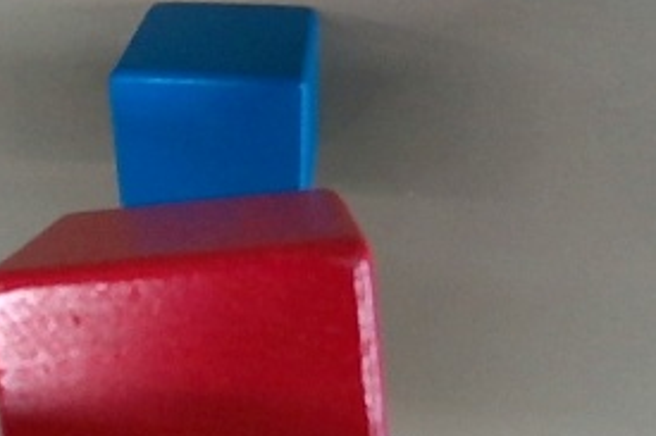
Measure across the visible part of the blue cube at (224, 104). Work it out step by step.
True size ≈ 5.1 cm
Opposite edges: (110, 104), (318, 104)
Size in the image = 318 - 110 = 208 px
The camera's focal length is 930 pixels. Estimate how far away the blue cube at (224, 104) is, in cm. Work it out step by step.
Distance = focal length · true size / size in the image = 930 · 5.1 / 208 = 22.8 cm
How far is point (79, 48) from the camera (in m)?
0.274
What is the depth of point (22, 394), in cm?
12.1
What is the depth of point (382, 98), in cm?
27.5
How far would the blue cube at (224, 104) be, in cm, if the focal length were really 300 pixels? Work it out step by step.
Distance = focal length · true size / size in the image = 300 · 5.1 / 208 = 7.4 cm
